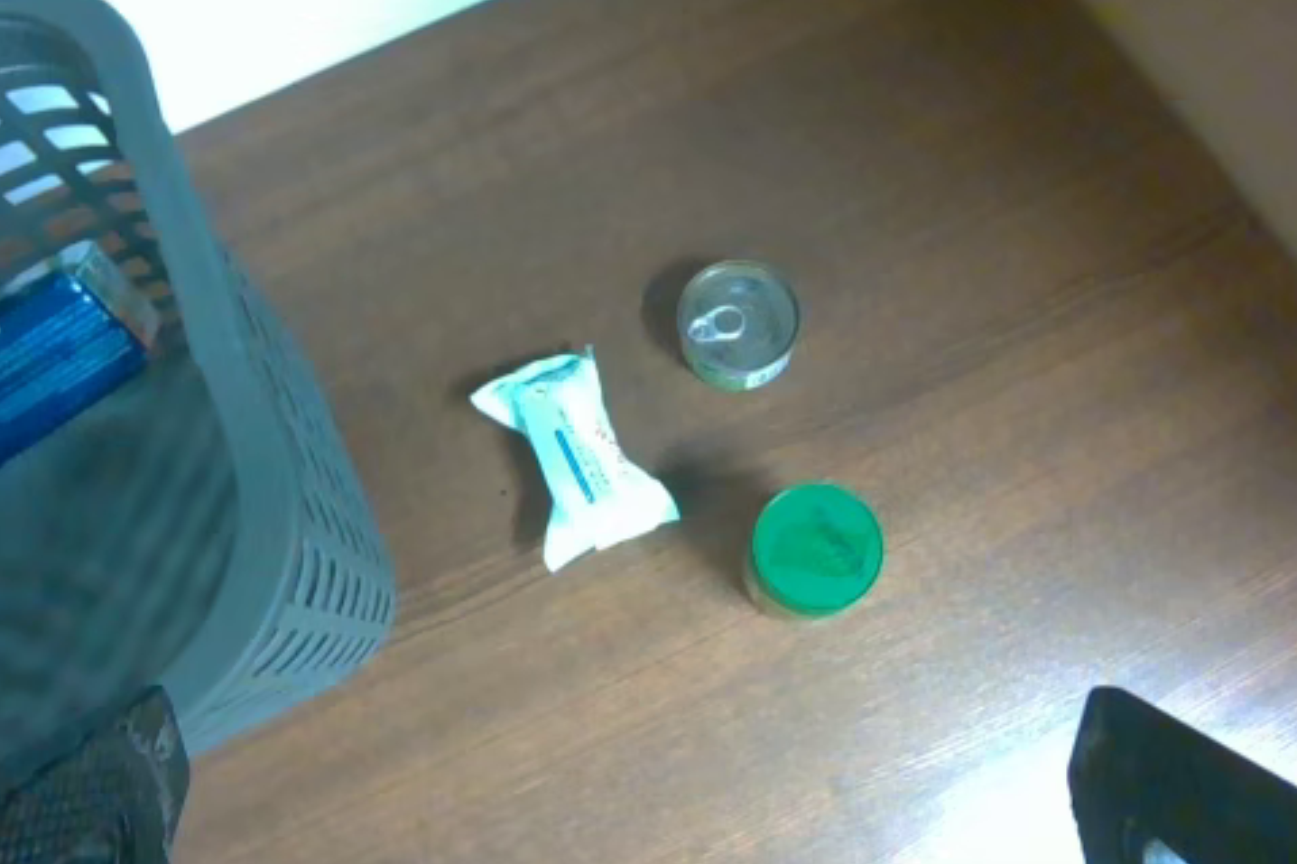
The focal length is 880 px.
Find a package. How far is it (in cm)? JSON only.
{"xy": [23, 358], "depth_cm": 47.9}
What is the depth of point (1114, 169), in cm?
59.5
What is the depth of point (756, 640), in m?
0.51
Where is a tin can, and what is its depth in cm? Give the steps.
Pixel: (737, 318)
Edge pixels: (739, 261), (739, 391)
Apparent span = 391 − 261 = 130 px
Physical span ≈ 8.1 cm
Distance from the camera = focal length × physical span / apparent span = 880 × 8.1 / 130 = 54.8 cm
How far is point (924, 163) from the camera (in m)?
0.60
